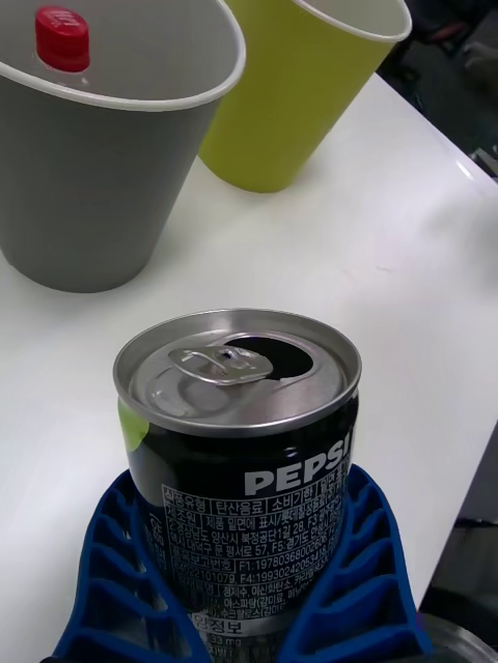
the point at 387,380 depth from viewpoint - 48.6 cm
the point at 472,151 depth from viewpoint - 278.6 cm
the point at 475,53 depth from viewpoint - 319.2 cm
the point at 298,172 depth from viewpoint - 55.9 cm
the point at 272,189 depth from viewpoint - 55.0 cm
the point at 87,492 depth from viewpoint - 32.3 cm
